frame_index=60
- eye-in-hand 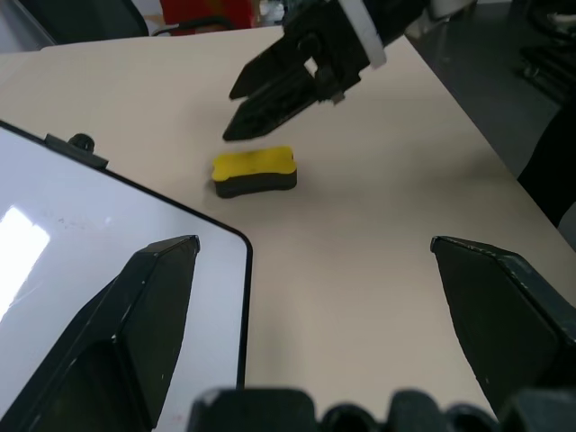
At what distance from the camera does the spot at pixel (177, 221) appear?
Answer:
Approximately 9.1 inches.
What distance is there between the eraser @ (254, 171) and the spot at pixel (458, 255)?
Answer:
Roughly 8.2 inches in a straight line.
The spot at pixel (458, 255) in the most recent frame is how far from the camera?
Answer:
Roughly 3.5 inches from the viewpoint.
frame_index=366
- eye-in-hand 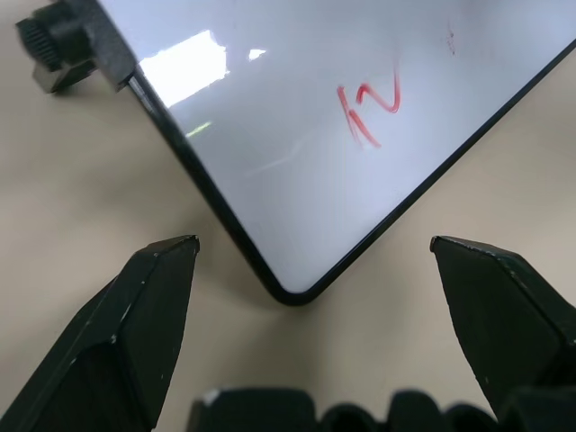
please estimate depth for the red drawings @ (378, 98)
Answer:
Maybe 4.8 inches.
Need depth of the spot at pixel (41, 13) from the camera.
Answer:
Approximately 2.9 inches.
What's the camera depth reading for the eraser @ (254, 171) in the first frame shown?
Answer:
Close to 11.0 inches.
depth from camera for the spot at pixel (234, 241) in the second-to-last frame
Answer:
It's roughly 9.6 inches from the lens.
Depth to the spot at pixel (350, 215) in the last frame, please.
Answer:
The depth is 4.6 inches.
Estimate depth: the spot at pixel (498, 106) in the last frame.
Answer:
Depth: 6.1 inches.
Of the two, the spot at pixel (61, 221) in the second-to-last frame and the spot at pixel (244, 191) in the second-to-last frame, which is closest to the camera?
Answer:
The spot at pixel (61, 221) in the second-to-last frame is closer.
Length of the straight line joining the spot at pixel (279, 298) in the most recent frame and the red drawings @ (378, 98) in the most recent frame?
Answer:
Looks like 3.0 inches.
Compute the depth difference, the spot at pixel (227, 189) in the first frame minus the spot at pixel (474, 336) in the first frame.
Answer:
8.0 inches behind.
